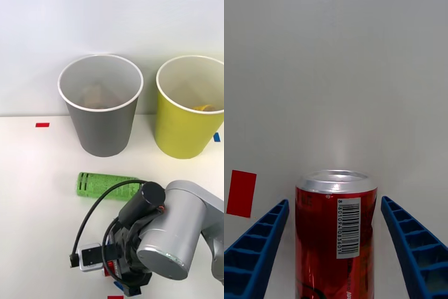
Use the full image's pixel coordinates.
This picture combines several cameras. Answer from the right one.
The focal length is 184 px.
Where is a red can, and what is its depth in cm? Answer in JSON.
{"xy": [336, 233], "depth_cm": 9.5}
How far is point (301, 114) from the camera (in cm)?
14.4
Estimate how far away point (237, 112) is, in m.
0.14
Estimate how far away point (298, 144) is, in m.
0.14
